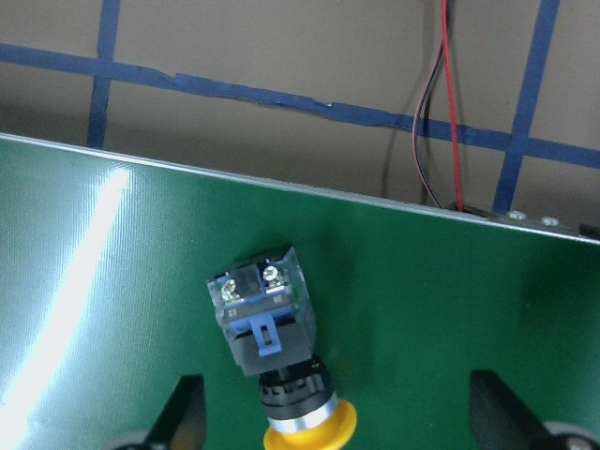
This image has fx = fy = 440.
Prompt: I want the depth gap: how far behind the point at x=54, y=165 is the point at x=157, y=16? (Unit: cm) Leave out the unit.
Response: 5.8

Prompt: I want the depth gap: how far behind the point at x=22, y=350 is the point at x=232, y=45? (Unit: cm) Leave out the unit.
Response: 4.4

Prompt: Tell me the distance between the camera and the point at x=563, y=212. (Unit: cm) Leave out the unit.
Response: 24.7

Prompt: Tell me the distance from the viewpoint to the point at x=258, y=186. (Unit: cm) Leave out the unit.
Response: 18.0

